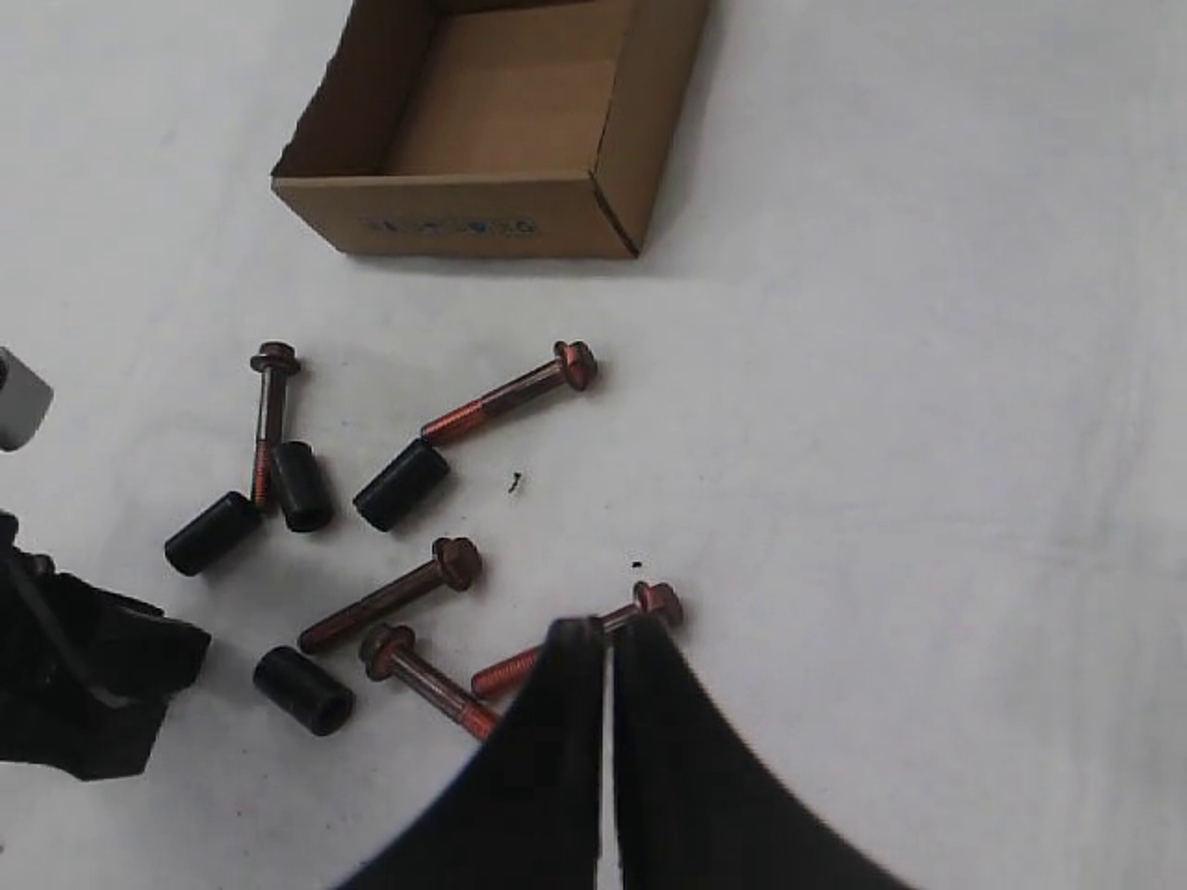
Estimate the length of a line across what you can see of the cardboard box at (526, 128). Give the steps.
True span ≈ 16.3 cm
Endpoints: (297, 128), (674, 128)
Span in pixels = 674 − 297 = 377 px
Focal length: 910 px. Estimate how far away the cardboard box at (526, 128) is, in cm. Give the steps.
Depth = focal length × true span / span in pixels = 910 × 16.3 / 377 = 39.3 cm
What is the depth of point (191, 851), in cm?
31.7
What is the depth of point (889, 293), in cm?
31.0
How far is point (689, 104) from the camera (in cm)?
37.6
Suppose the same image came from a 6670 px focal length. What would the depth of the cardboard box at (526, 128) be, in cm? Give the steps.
Depth = focal length × true span / span in pixels = 6670 × 16.3 / 377 = 288.4 cm
